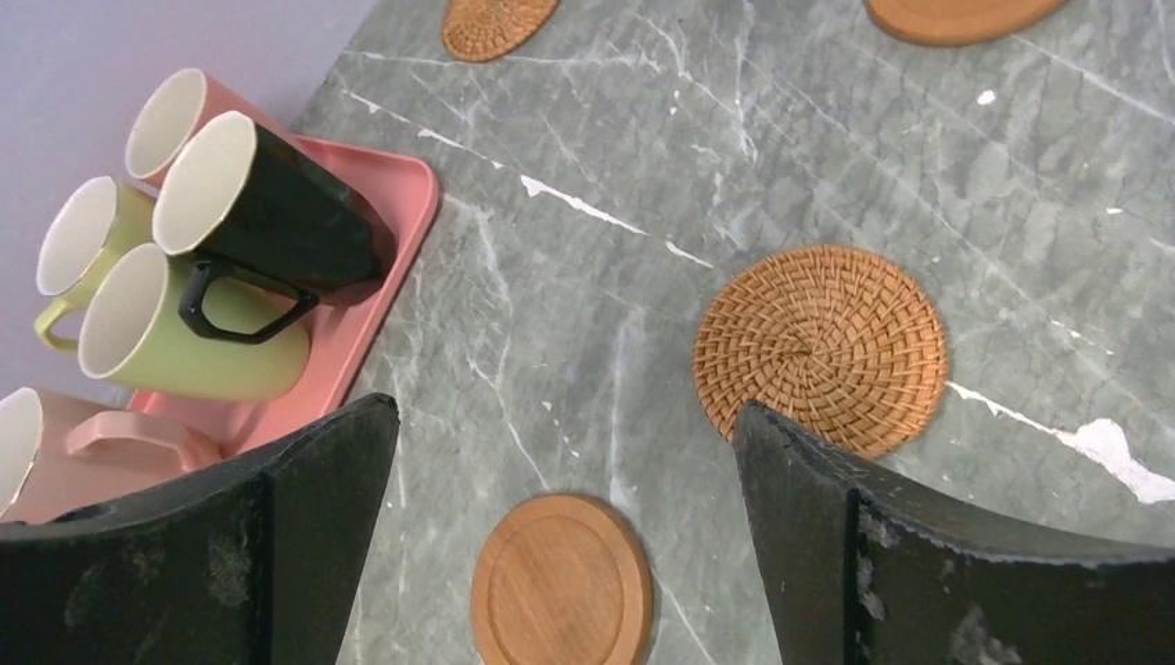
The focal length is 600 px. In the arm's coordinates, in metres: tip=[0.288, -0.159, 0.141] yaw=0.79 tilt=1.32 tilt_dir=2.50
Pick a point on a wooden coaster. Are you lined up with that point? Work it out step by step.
Wooden coaster: at (560, 608)
Going straight down, the gripper lands at: (714, 481)
Gap right in the picture ≈ -0.071 m
Gap up in the picture ≈ -0.051 m
Picture right, in the arm's axes = (cos(yaw), sin(yaw)) = (cos(0.79), sin(0.79)) = (0.704, 0.710)
Picture up, in the arm's axes = (-sin(yaw), cos(yaw)) = (-0.710, 0.704)
Move = gap right × picture right + gap up × picture up = -0.071 × (0.704, 0.710) + (-0.051) × (-0.710, 0.704) = (-0.014, -0.086) m
New position = tip + move = (0.288, -0.159) + (-0.014, -0.086) = (0.274, -0.245) m
Length of the move = √((-0.014)² + (-0.086)²) = 0.087 m
Lined up (within 0.02 m)? 0.087 ≥ 0.02, so no
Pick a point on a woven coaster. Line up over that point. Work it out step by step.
Woven coaster: at (822, 340)
Going straight down, the gripper lands at: (714, 481)
Gap right in the picture ≈ 0.051 m
Gap up in the picture ≈ 0.054 m
Picture right, in the arm's axes = (cos(yaw), sin(yaw)) = (cos(0.79), sin(0.79)) = (0.704, 0.710)
Picture up, in the arm's axes = (-sin(yaw), cos(yaw)) = (-0.710, 0.704)
Move = gap right × picture right + gap up × picture up = 0.051 × (0.704, 0.710) + 0.054 × (-0.710, 0.704) = (-0.002, 0.074) m
New position = tip + move = (0.288, -0.159) + (-0.002, 0.074) = (0.286, -0.085) m
Length of the move = √((-0.002)² + 0.074²) = 0.074 m
Lined up before the move (within 0.02 m)? 0.074 ≥ 0.02, so no
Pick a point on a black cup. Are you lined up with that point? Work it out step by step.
Black cup: at (270, 222)
Going straight down, the gripper lands at: (714, 481)
Gap right in the picture ≈ -0.196 m
Gap up in the picture ≈ 0.130 m
Picture right, in the arm's axes = (cos(yaw), sin(yaw)) = (cos(0.79), sin(0.79)) = (0.704, 0.710)
Picture up, in the arm's axes = (-sin(yaw), cos(yaw)) = (-0.710, 0.704)
Move = gap right × picture right + gap up × picture up = -0.196 × (0.704, 0.710) + 0.130 × (-0.710, 0.704) = (-0.230, -0.048) m
New position = tip + move = (0.288, -0.159) + (-0.230, -0.048) = (0.058, -0.207) m
Length of the move = √((-0.230)² + (-0.048)²) = 0.235 m
Lined up (within 0.02 m)? 0.235 ≥ 0.02, so no
